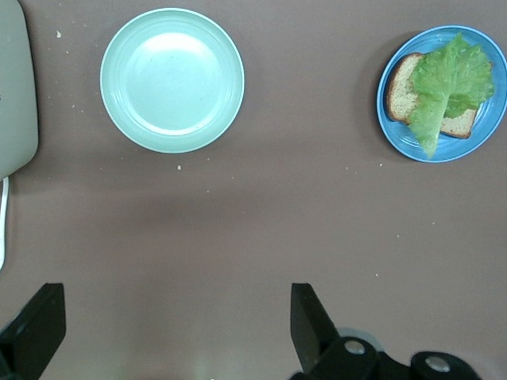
- Which way, right or left, should the blue plate at [450, 149] be shifted to be centred horizontally in the image?
= left
- Is the blue plate at [450, 149] wider than a width of 31 centimetres?
= no
- For moving the blue plate at [450, 149] to the green lettuce leaf, state the direction in the image: up or down.
= up
- Work out the camera-relative left/right, up/down and forward/back move that takes the blue plate at [450, 149] to the spot where the bread at [402, 99] is. (Unit: cm)
= left: 8.8 / up: 7.2 / back: 2.6
- If we moved the green lettuce leaf instead of the camera, which way sideways would it need to go to be horizontally centred in the photo?
= left
